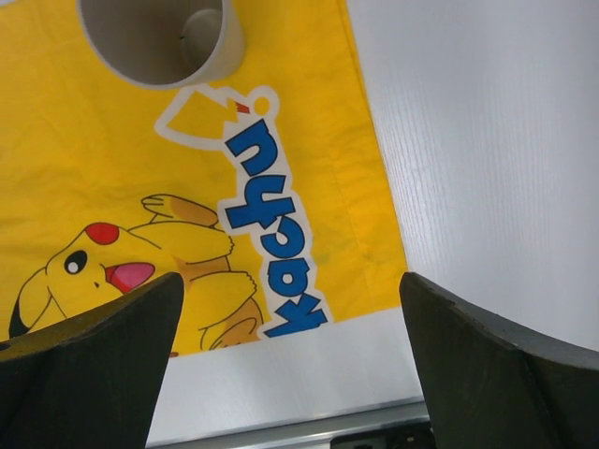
**Question:** To extend this photo's scene beyond the gripper, continuing away from the beige paper cup seen at (161, 44), should I add canvas on the right or left edge?
**Answer:** right

**Question:** If the robot was trying to centre the yellow cloth seen at (122, 172), did its aim overshoot to the right?
**Answer:** yes

**Question:** Suppose the image is mirrored across its horizontal midline. Is the beige paper cup seen at (161, 44) then left or right of centre?
**Answer:** left

**Question:** Mirror this picture across its horizontal midline: is the yellow cloth seen at (122, 172) now left or right of centre?
**Answer:** left

